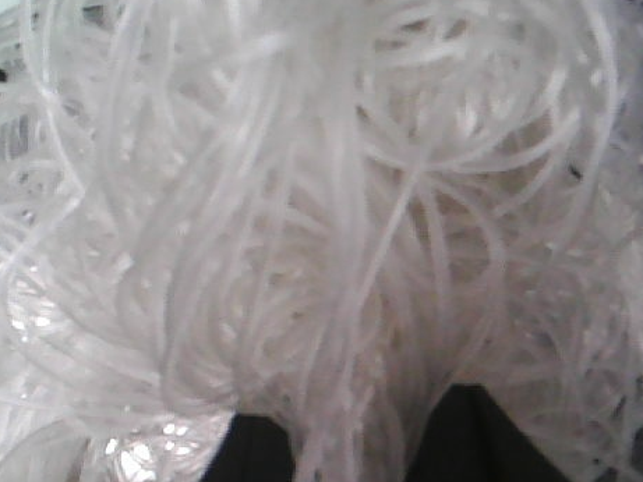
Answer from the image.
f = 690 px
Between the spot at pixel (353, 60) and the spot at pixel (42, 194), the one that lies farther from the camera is the spot at pixel (42, 194).
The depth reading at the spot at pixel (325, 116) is twelve centimetres.
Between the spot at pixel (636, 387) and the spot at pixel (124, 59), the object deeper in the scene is the spot at pixel (636, 387).
